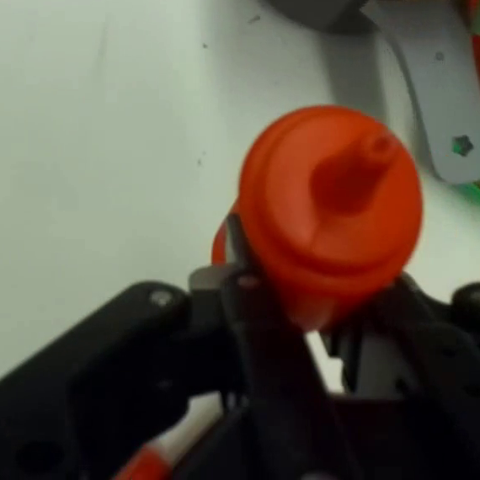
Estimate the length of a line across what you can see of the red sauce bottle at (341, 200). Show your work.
True size ≈ 3.5 cm
Endpoints: (251, 251), (412, 161)
Apparent size = √((412 − 251)² + (251 − 161)²) = 184 px
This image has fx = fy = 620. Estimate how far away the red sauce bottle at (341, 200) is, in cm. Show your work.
Depth = focal length × true size / apparent size = 620 × 3.5 / 184 = 11.8 cm
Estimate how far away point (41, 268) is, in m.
0.31
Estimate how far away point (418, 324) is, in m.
0.11
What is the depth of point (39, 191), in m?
0.31
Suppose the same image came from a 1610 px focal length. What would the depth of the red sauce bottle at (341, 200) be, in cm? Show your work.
Depth = focal length × true size / apparent size = 1610 × 3.5 / 184 = 30.6 cm
